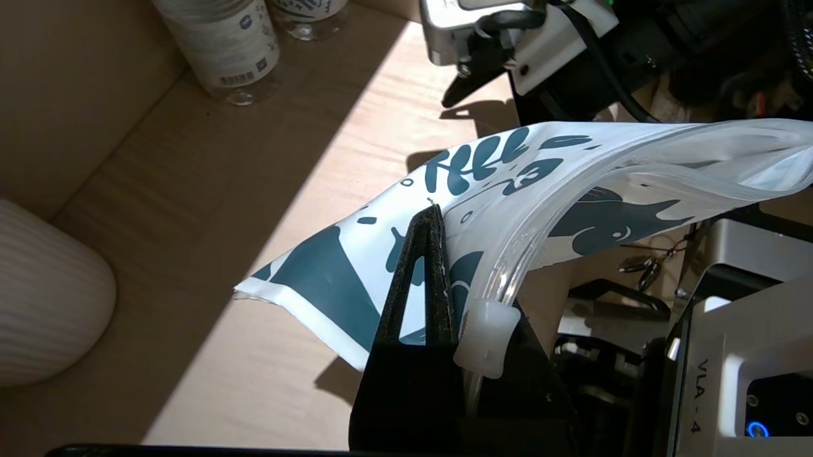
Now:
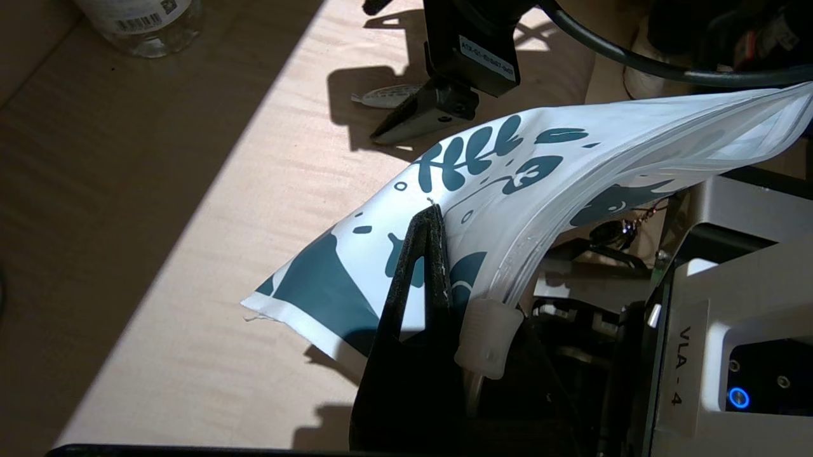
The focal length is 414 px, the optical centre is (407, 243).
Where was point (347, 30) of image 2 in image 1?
[402, 86]
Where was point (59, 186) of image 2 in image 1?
[162, 208]
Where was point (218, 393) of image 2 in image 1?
[289, 388]
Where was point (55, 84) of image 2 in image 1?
[162, 125]
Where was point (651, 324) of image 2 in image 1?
[671, 356]
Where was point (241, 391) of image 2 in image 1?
[307, 387]
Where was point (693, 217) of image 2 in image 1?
[710, 258]
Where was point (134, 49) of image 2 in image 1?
[227, 98]
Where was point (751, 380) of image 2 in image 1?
[769, 415]
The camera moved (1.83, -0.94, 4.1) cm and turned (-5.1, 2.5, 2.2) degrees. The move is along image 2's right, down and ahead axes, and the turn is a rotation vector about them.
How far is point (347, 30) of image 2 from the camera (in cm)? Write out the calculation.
Match in image 1: (402, 86)
Lens distortion: small
With the camera's turn undone = (402, 86) rotated by (5.1, -2.5, -2.2) degrees = (376, 43)
Disparity in x = 376 - 347 = 29 px
Pixels from centre = 376 - 407 = -31 px
Depth = (focal length * move right - pixels from centre * move ahead) / disparity = (414 * 1.83 - (-31) * 4.1) / 29 = (757.62 - (-127.1)) / 29 = 884.72 / 29 = 30.5 cm
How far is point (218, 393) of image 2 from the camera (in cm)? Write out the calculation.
Match in image 1: (289, 388)
Lens distortion: small
With the camera's turn undone = (289, 388) rotated by (5.1, -2.5, -2.2) degrees = (278, 354)
Disparity in x = 278 - 218 = 60 px
Pixels from centre = 278 - 407 = -129 px
Depth = (focal length * move right - pixels from centre * move ahead) / disparity = (414 * 1.83 - (-129) * 4.1) / 60 = (757.62 - (-528.9)) / 60 = 1286.52 / 60 = 21.4 cm
